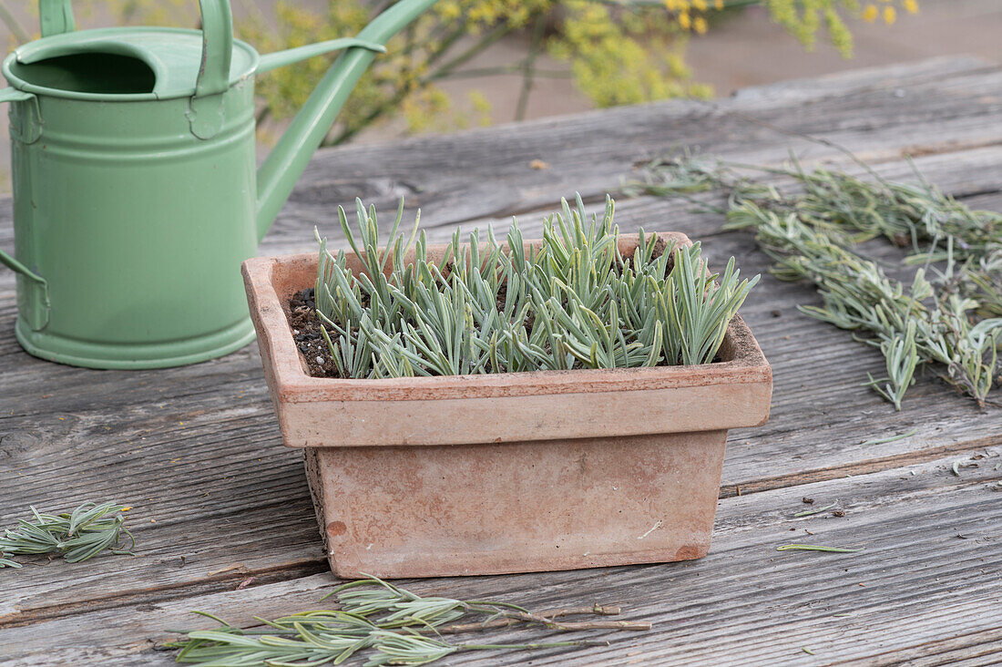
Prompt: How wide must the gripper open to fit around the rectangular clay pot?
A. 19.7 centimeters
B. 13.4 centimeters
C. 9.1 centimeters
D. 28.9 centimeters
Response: A.

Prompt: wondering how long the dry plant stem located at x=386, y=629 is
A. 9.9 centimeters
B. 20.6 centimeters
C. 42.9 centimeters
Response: B.

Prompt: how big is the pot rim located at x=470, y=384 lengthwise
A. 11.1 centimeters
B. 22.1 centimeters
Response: B.

